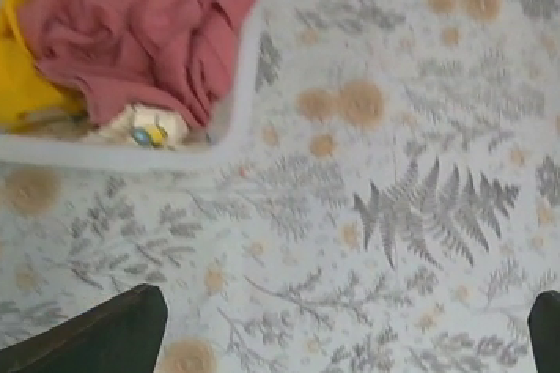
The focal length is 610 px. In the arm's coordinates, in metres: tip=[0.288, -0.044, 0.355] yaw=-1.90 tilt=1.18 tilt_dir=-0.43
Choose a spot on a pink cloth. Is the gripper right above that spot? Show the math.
Pink cloth: pixel (136, 25)
Where the gripper would land: (246, 371)
Offset right in the picture: about -0.091 m
Offset up in the picture: about 0.220 m
Picture right, in the arm's axes = (cos(yaw), sin(yaw)) = (cos(-1.90), sin(-1.90)) = (-0.323, -0.946)
Picture up, in the arm's axes = (-sin(yaw), cos(yaw)) = (0.946, -0.323)
Move = offset right * picture right + offset up * picture up = -0.091 * (-0.323, -0.946) + 0.220 * (0.946, -0.323) = (0.238, 0.015) m
Target = tip + move = (0.288, -0.044) + (0.238, 0.015) = (0.526, -0.029) m
Distance to move = sqrt(0.238^2 + 0.015^2) = 0.238 m
Lined up (within 0.02 m)? 0.238 >= 0.02, so no
